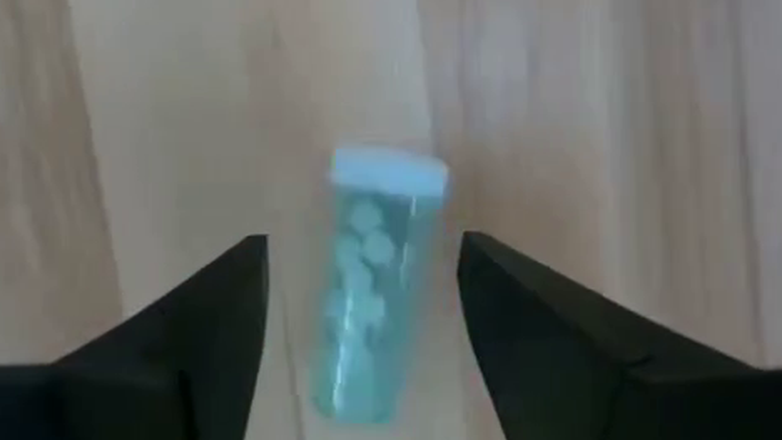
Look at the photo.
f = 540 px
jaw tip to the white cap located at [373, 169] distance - 2.6cm
